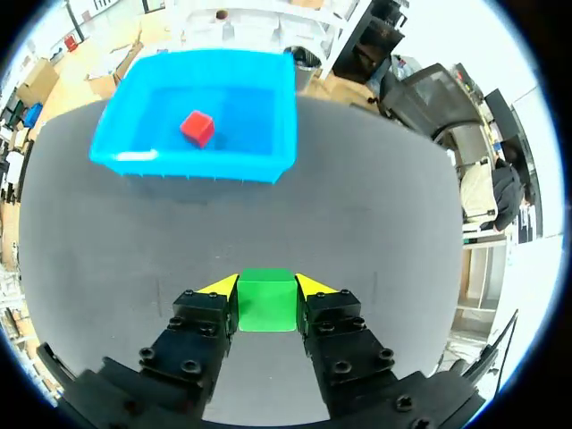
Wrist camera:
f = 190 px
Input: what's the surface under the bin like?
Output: dark grey tabletop, rounded corners
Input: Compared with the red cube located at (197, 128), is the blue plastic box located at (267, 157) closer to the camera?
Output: Yes
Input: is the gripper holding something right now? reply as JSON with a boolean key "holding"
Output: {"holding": true}
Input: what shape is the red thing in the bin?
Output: a cube
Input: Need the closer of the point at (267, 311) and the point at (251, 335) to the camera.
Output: The point at (267, 311)
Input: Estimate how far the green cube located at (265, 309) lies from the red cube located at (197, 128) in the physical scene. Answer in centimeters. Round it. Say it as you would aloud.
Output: Twenty centimetres
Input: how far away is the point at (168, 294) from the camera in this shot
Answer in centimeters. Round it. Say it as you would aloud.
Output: Nineteen centimetres
